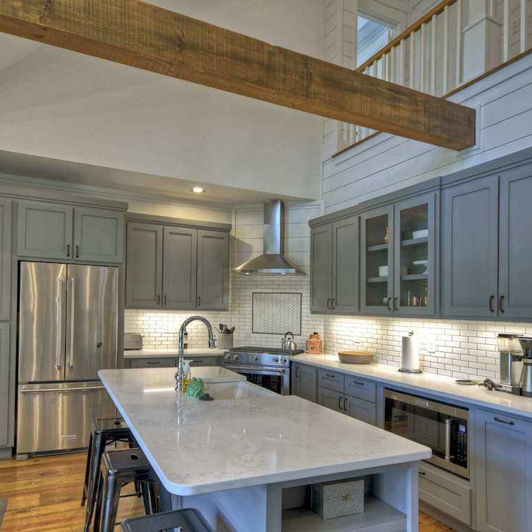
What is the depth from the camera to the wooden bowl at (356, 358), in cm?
427.0
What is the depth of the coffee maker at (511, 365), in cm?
288.7
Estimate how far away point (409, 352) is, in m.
3.736
